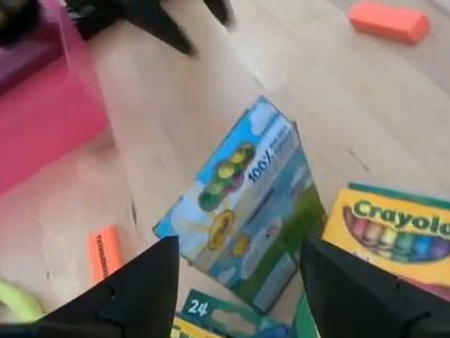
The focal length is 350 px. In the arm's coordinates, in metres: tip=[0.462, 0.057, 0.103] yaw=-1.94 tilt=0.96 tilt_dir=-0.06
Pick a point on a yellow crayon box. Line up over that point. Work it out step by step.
Yellow crayon box: pixel (421, 241)
Spot straight below the gripper: (298, 310)
Offset right in the image ~ 0.064 m
Offset up in the image ~ 0.028 m
Image right, in the arm's axes = (cos(yaw), sin(yaw)) = (cos(-1.94), sin(-1.94)) = (-0.361, -0.933)
Image up, in the arm's axes = (-sin(yaw), cos(yaw)) = (0.933, -0.361)
Move = offset right * image right + offset up * image up = 0.064 * (-0.361, -0.933) + 0.028 * (0.933, -0.361) = (0.003, -0.070) m
Goal = tip + move = (0.462, 0.057) + (0.003, -0.070) = (0.465, -0.013) m
Distance to move = sqrt(0.003**2 + (-0.070)**2) = 0.070 m
Lined up before the move (within 0.02 m)? 0.070 >= 0.02, so no
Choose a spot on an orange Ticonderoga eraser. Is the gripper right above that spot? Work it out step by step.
Orange Ticonderoga eraser: pixel (102, 243)
Spot straight below the gripper: (298, 310)
Offset right in the image ~ -0.144 m
Offset up in the image ~ 0.063 m
Image right, in the arm's axes = (cos(yaw), sin(yaw)) = (cos(-1.94), sin(-1.94)) = (-0.361, -0.933)
Image up, in the arm's axes = (-sin(yaw), cos(yaw)) = (0.933, -0.361)
Move = offset right * image right + offset up * image up = -0.144 * (-0.361, -0.933) + 0.063 * (0.933, -0.361) = (0.111, 0.112) m
Goal = tip + move = (0.462, 0.057) + (0.111, 0.112) = (0.573, 0.169) m
Distance to move = sqrt(0.111**2 + 0.112**2) = 0.158 m
Lined up (within 0.02 m)? 0.158 >= 0.02, so no
